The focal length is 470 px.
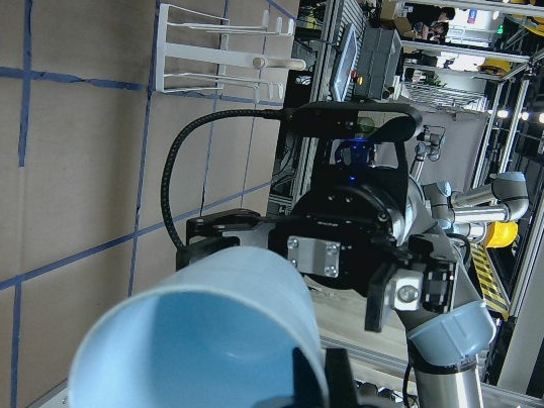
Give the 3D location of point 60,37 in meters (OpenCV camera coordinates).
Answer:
(-0.244, -0.192, 0.546)

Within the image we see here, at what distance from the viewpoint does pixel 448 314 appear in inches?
15.86

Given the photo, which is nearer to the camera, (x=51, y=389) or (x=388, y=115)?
(x=388, y=115)

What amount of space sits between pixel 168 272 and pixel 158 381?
2.532ft

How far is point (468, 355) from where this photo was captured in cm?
41.4

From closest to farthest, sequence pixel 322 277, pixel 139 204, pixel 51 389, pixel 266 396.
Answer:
1. pixel 266 396
2. pixel 322 277
3. pixel 51 389
4. pixel 139 204

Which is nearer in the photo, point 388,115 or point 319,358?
point 319,358

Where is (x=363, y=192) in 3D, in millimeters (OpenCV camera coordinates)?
(57, -7, 288)

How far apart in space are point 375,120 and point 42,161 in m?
0.43

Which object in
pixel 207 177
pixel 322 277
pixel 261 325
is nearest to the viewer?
pixel 261 325

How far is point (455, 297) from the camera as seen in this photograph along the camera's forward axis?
1.338ft

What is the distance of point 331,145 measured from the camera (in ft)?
1.03

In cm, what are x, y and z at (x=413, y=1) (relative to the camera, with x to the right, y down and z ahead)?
(52.2, -75.1, 170.7)

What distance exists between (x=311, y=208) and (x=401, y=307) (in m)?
0.11

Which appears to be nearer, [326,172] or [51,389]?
[326,172]

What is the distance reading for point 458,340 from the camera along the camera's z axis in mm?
405

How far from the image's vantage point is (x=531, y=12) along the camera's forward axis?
1.50 meters

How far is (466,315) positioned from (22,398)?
562 mm

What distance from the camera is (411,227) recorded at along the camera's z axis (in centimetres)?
39.8

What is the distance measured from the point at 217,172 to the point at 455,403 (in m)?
0.73

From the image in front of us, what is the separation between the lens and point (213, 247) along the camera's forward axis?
257mm

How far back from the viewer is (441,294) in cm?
21.4

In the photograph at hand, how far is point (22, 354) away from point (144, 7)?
0.50 m
